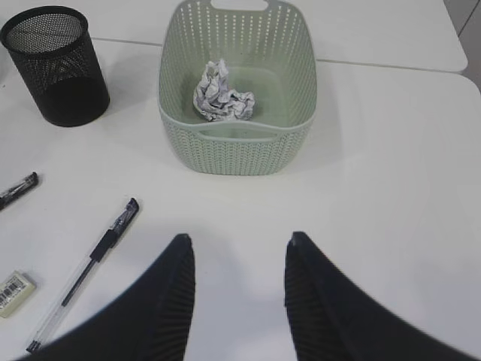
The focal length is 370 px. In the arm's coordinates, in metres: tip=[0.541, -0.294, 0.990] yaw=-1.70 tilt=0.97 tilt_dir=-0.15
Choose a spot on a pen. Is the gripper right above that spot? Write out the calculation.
Pen: at (83, 274)
Spot straight below the gripper: (225, 331)
Error right in the image ≈ -0.125 m
Error up in the image ≈ 0.047 m
Image right, in the arm's axes = (cos(yaw), sin(yaw)) = (cos(-1.70), sin(-1.70)) = (-0.129, -0.992)
Image up, in the arm's axes = (-sin(yaw), cos(yaw)) = (0.992, -0.129)
Move = error right × image right + error up × image up = -0.125 × (-0.129, -0.992) + 0.047 × (0.992, -0.129) = (0.063, 0.118) m
New position = tip + move = (0.541, -0.294) + (0.063, 0.118) = (0.604, -0.176) m
Distance to move = √(0.063² + 0.118²) = 0.134 m
Lined up (within 0.02 m)? 0.134 ≥ 0.02, so no
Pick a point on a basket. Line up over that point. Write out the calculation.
Basket: at (238, 144)
Spot straight below the gripper: (225, 331)
Error right in the image ≈ 0.009 m
Error up in the image ≈ 0.147 m
Image right, in the arm's axes = (cos(yaw), sin(yaw)) = (cos(-1.70), sin(-1.70)) = (-0.129, -0.992)
Image up, in the arm's axes = (-sin(yaw), cos(yaw)) = (0.992, -0.129)
Move = error right × image right + error up × image up = 0.009 × (-0.129, -0.992) + 0.147 × (0.992, -0.129) = (0.145, -0.028) m
New position = tip + move = (0.541, -0.294) + (0.145, -0.028) = (0.686, -0.322) m
Distance to move = √(0.145² + (-0.028)²) = 0.148 m
Lined up before moving (within 0.02 m)? 0.148 ≥ 0.02, so no
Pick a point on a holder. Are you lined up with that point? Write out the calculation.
Holder: at (56, 63)
Spot straight below the gripper: (225, 331)
Error right in the image ≈ -0.169 m
Error up in the image ≈ 0.236 m
Image right, in the arm's axes = (cos(yaw), sin(yaw)) = (cos(-1.70), sin(-1.70)) = (-0.129, -0.992)
Image up, in the arm's axes = (-sin(yaw), cos(yaw)) = (0.992, -0.129)
Move = error right × image right + error up × image up = -0.169 × (-0.129, -0.992) + 0.236 × (0.992, -0.129) = (0.256, 0.137) m
New position = tip + move = (0.541, -0.294) + (0.256, 0.137) = (0.797, -0.157) m
Distance to move = √(0.256² + 0.137²) = 0.290 m
Lined up (within 0.02 m)? 0.290 ≥ 0.02, so no
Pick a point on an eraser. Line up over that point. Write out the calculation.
Eraser: at (13, 292)
Spot straight below the gripper: (225, 331)
Error right in the image ≈ -0.177 m
Error up in the image ≈ 0.032 m
Image right, in the arm's axes = (cos(yaw), sin(yaw)) = (cos(-1.70), sin(-1.70)) = (-0.129, -0.992)
Image up, in the arm's axes = (-sin(yaw), cos(yaw)) = (0.992, -0.129)
Move = error right × image right + error up × image up = -0.177 × (-0.129, -0.992) + 0.032 × (0.992, -0.129) = (0.055, 0.171) m
New position = tip + move = (0.541, -0.294) + (0.055, 0.171) = (0.596, -0.123) m
Distance to move = √(0.055² + 0.171²) = 0.180 m
Lined up before moving (within 0.02 m)? 0.180 ≥ 0.02, so no
